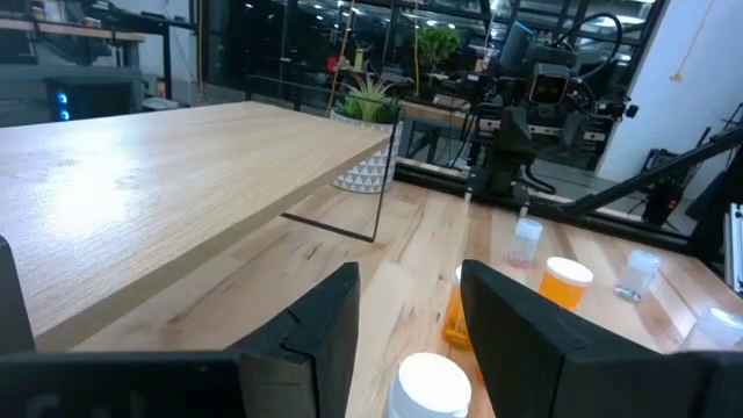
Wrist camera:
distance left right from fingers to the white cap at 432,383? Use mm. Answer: 19 mm to the right
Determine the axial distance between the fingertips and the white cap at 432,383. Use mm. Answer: 54 mm
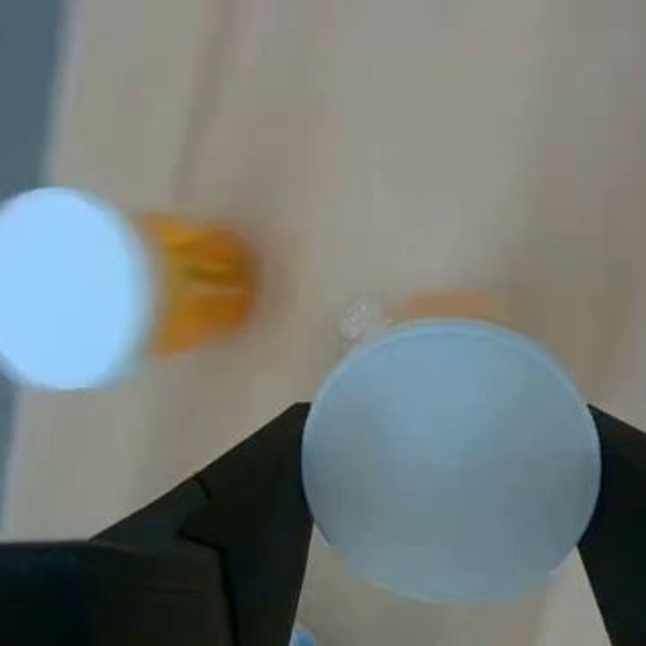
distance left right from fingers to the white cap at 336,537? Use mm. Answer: 17 mm to the left
